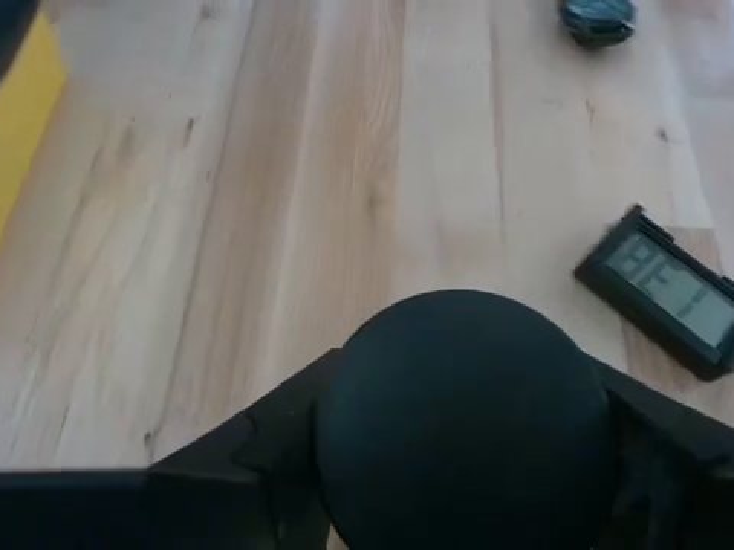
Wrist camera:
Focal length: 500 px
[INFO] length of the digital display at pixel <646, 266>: 4.8 cm
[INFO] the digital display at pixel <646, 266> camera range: 18.4 cm
